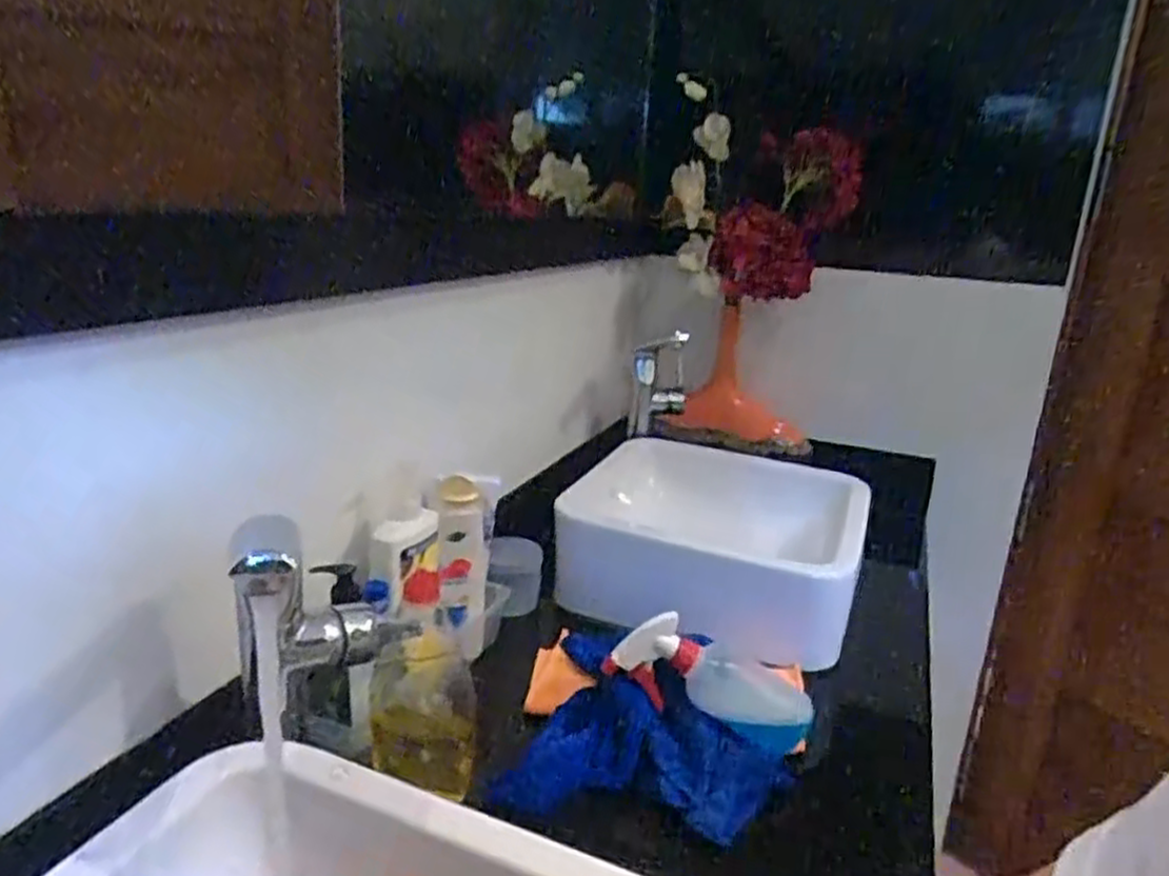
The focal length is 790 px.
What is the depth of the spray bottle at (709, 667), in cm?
77.5
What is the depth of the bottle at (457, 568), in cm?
89.1
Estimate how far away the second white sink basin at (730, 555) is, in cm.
110.8
